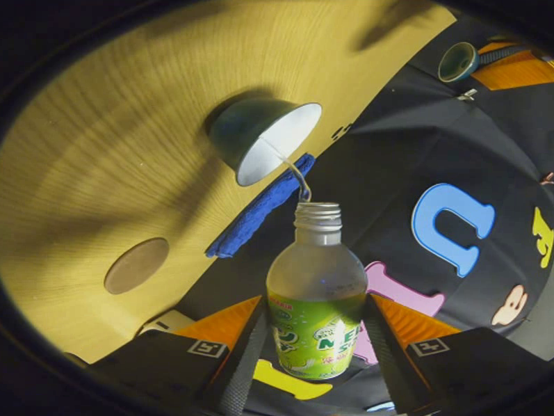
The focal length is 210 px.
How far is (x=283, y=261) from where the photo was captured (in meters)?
0.119

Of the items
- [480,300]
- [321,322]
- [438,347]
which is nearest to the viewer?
[438,347]

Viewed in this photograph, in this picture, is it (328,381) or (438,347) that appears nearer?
(438,347)

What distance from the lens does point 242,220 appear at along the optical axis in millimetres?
415

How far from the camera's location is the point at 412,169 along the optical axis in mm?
508

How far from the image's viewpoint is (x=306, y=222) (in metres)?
0.116

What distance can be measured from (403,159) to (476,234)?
348 mm

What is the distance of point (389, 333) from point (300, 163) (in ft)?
1.240

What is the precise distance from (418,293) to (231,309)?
505 mm

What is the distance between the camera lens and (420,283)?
0.407 m

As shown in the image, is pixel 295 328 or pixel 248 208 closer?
pixel 295 328

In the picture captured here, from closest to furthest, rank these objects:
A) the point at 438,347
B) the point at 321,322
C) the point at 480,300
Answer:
the point at 438,347 < the point at 321,322 < the point at 480,300

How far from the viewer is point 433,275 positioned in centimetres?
40.4

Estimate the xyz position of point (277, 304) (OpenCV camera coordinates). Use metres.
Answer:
(-0.002, 0.063, 0.112)

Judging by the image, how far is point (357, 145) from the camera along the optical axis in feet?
1.889

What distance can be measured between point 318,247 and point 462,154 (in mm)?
707

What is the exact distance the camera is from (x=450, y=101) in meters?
0.424

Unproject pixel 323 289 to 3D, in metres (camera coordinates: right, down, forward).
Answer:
(0.024, 0.048, 0.102)

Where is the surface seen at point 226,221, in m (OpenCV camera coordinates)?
(-0.095, 0.027, 0.388)

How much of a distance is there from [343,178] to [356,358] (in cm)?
55.0

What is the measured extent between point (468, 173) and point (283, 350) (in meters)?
0.733

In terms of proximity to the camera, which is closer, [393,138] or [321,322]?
[321,322]

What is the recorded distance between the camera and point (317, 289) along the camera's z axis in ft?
0.335
